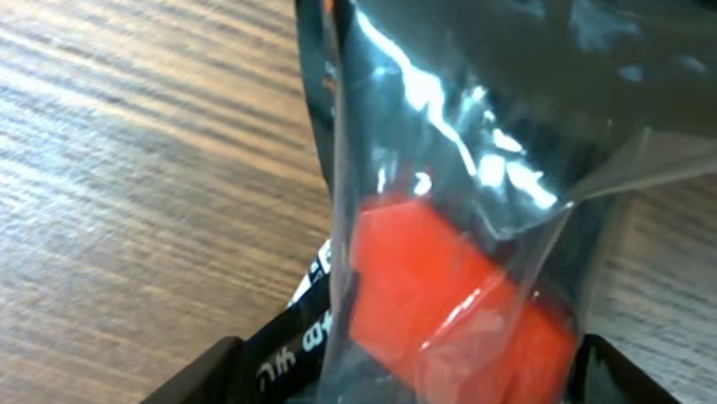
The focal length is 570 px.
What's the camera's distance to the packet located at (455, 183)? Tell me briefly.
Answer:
The packet located at (455, 183) sits 7.4 cm from the camera.
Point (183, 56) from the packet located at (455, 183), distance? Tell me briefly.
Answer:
Point (183, 56) and the packet located at (455, 183) are 4.8 cm apart.
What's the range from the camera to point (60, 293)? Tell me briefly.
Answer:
The camera is separated from point (60, 293) by 11.5 cm.
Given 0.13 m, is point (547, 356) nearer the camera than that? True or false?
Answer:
True
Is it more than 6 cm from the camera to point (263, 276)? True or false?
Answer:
True
